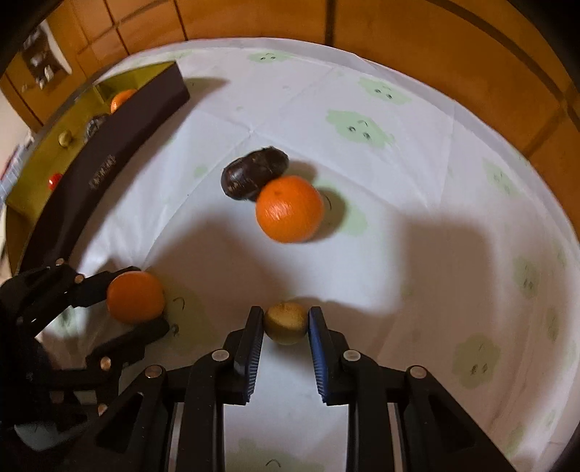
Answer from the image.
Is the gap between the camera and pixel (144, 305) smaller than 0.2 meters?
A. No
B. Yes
B.
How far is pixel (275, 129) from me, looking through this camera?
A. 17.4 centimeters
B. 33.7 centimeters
A.
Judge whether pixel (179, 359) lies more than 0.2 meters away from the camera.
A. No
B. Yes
A.
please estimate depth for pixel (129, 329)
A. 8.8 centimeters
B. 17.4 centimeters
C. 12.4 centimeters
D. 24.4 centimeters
C.
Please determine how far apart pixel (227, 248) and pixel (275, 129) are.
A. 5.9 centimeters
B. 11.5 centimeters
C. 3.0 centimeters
B.
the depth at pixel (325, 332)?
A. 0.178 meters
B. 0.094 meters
B.
